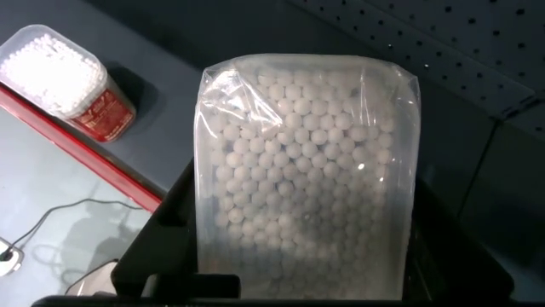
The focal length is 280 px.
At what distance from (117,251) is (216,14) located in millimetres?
1110

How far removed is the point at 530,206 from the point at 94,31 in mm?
564

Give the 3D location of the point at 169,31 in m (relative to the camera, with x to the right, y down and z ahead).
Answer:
(-0.132, -0.159, 0.363)

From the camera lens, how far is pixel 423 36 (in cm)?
31.7

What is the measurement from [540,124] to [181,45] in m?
0.43

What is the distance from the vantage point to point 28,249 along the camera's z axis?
115.3 cm

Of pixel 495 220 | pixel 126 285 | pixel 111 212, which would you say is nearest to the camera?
pixel 126 285

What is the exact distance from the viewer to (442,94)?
1.123 feet

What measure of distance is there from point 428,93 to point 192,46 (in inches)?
11.94

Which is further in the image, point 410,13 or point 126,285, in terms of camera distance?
point 410,13

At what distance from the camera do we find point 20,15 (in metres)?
0.37

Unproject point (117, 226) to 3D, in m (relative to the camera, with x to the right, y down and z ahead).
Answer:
(-0.639, 0.309, 1.164)

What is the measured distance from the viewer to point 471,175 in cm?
31.3

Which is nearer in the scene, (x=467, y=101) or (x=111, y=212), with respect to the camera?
(x=467, y=101)

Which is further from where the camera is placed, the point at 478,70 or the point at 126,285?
the point at 478,70

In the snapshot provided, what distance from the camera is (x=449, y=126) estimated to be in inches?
12.96

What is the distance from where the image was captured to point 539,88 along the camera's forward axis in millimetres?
288

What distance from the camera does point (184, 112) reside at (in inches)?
12.58

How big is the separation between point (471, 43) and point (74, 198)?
4.684 ft

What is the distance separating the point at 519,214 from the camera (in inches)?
11.84

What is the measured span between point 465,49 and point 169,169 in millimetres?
348

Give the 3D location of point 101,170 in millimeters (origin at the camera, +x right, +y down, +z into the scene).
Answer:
(-188, 19, 311)

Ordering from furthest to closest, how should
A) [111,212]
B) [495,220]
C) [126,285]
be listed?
[111,212]
[495,220]
[126,285]
